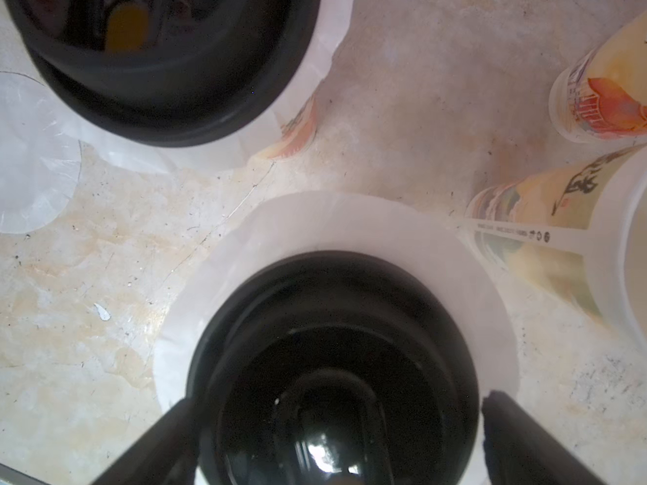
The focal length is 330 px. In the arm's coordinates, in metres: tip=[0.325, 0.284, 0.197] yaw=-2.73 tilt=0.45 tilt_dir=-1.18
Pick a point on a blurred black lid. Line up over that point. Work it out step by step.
Blurred black lid: at (333, 381)
Where the gripper would land: (341, 424)
Gap right in the picture: about -0.002 m
Gap up in the picture: about 0.015 m
Picture right, in the arm's axes = (cos(yaw), sin(yaw)) = (cos(-2.73), sin(-2.73)) = (-0.916, -0.400)
Picture up, in the arm's axes = (-sin(yaw), cos(yaw)) = (0.400, -0.916)
Move = gap right * picture right + gap up * picture up = -0.002 * (-0.916, -0.400) + 0.015 * (0.400, -0.916) = (0.008, -0.013) m
Goal = tip + move = (0.325, 0.284) + (0.008, -0.013) = (0.333, 0.271) m
Distance to move = sqrt(0.008^2 + (-0.013)^2) = 0.015 m
Lined up before the move (within 0.02 m)? 0.015 < 0.02, so yes
